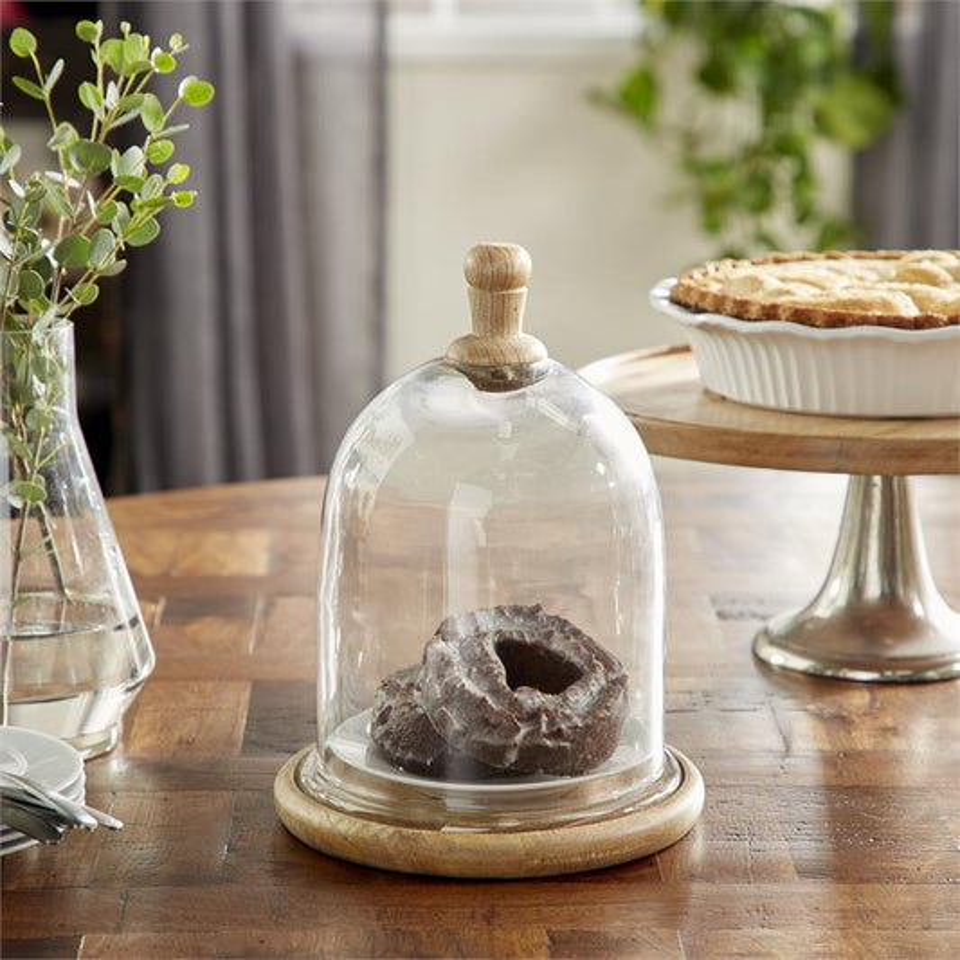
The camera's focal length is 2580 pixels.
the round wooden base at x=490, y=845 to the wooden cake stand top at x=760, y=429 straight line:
0.4 m.
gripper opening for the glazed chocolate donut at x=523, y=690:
0.1 m.
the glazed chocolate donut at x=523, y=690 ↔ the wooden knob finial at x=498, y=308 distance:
0.2 m.
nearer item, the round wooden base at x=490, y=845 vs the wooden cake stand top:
The round wooden base.
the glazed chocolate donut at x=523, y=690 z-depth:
1.2 m.
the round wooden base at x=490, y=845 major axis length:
0.2 m.
